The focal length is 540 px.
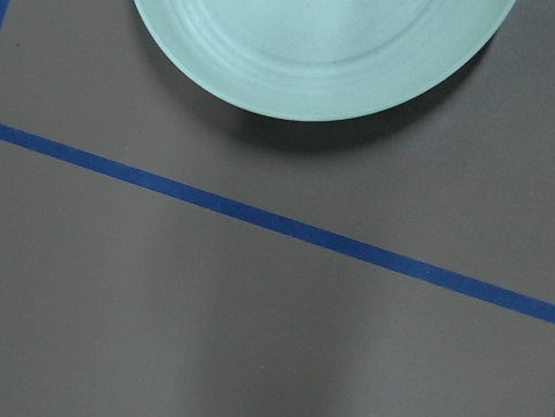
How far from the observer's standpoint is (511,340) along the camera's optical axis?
308 millimetres

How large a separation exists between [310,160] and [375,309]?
96 mm

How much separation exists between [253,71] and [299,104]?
3.5 cm

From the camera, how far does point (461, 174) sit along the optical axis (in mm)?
312

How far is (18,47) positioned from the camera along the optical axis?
344 millimetres

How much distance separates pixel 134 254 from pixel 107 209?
3.4 cm

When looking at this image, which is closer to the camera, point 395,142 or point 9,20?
point 395,142

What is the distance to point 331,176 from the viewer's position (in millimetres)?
321

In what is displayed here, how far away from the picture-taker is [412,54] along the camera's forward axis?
0.303 meters

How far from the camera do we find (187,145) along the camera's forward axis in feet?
1.085

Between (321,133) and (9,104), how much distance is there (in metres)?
0.204

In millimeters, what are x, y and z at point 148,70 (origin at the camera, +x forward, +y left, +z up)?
(334, 81, 87)

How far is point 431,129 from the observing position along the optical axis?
0.315 meters

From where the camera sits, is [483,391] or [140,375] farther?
[140,375]

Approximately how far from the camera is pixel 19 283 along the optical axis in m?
0.342

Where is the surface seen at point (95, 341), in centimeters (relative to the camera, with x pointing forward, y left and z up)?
(33.5, 11.5, -8.5)

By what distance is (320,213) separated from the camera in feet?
1.053

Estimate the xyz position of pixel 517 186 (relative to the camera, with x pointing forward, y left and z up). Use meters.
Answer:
(0.309, -0.134, 0.012)

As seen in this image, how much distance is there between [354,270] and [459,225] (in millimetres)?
65

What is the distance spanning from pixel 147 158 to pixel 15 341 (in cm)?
14.8
